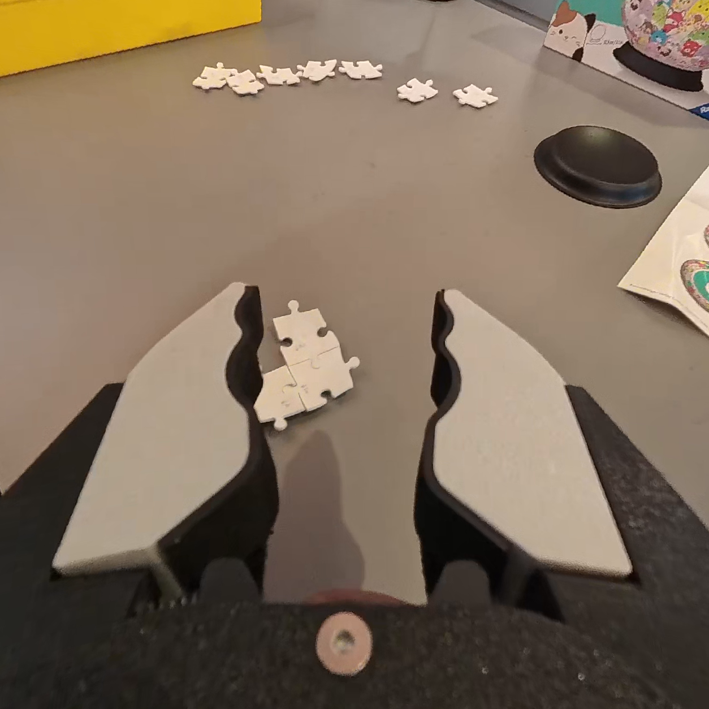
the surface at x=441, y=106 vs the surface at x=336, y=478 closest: The surface at x=336, y=478
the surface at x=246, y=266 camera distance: 26.5 centimetres
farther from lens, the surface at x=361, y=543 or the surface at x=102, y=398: The surface at x=361, y=543
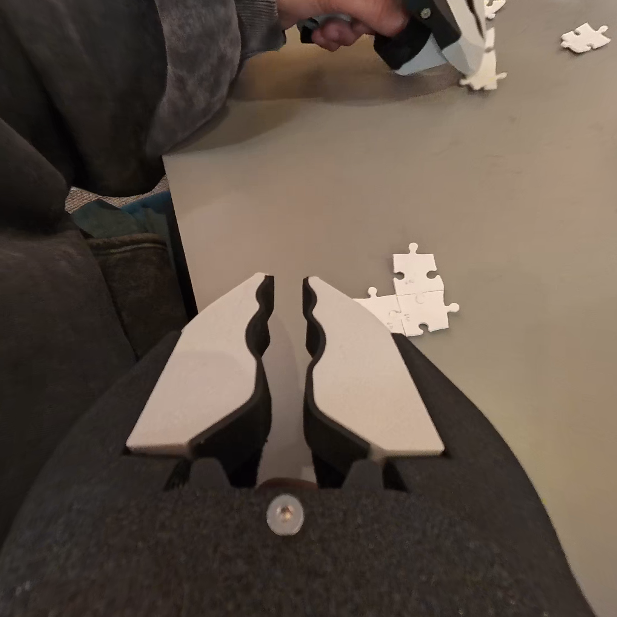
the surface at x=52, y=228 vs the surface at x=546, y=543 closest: The surface at x=546, y=543
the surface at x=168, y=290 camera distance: 28.5 centimetres
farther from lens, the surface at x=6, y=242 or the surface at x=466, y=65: The surface at x=466, y=65
